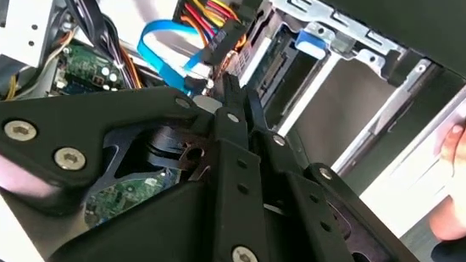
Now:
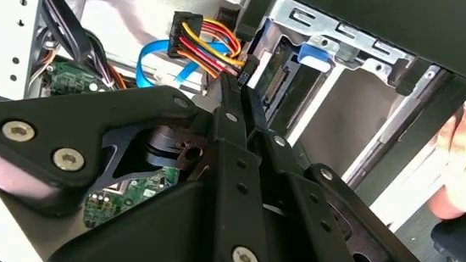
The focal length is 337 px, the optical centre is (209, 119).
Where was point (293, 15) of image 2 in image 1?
[291, 0]
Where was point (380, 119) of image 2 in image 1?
[372, 110]
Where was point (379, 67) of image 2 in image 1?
[372, 59]
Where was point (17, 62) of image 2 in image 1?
[35, 28]
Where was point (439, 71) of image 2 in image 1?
[430, 65]
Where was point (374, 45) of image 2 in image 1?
[367, 35]
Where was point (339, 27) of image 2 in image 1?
[334, 15]
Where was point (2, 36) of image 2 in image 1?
[24, 3]
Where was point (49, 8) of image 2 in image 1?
out of view
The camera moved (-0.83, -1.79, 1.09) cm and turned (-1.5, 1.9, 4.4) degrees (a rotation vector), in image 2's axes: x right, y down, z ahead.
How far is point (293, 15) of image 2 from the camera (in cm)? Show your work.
Match in image 1: (291, 0)
Lens distortion: small
Without the rotation = (291, 0) rotated by (1.5, -1.9, -4.4) degrees = (270, -15)
Parallax in y = -15 − 15 = -30 px
Pixels from centre = -15 − 119 = -134 px
Depth = (focal length × move down − pixels from centre × move ahead) / parallax = (337 × (-1.79) − (-134) × 1.09) / (-30) = (-603.23 − (-146.06)) / (-30) = -457.17 / (-30) = 15.2 cm
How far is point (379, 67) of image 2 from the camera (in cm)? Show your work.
Match in image 1: (372, 59)
Lens distortion: small
Without the rotation = (372, 59) rotated by (1.5, -1.9, -4.4) degrees = (354, 39)
Parallax in y = 39 − 67 = -28 px
Pixels from centre = 39 − 119 = -80 px
Depth = (focal length × move down − pixels from centre × move ahead) / parallax = (337 × (-1.79) − (-80) × 1.09) / (-28) = (-603.23 − (-87.2)) / (-28) = -516.03 / (-28) = 18.4 cm
